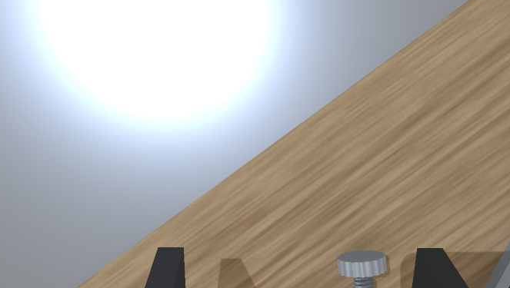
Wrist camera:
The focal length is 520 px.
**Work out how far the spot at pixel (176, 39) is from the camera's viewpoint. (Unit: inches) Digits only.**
5.4

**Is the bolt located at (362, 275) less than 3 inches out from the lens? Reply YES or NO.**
NO

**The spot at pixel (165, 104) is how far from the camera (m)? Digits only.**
0.137

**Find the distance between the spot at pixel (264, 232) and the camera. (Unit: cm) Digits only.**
13.6

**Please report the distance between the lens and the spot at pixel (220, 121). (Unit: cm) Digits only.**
13.6

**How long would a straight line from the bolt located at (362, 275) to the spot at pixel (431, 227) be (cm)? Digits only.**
2.5

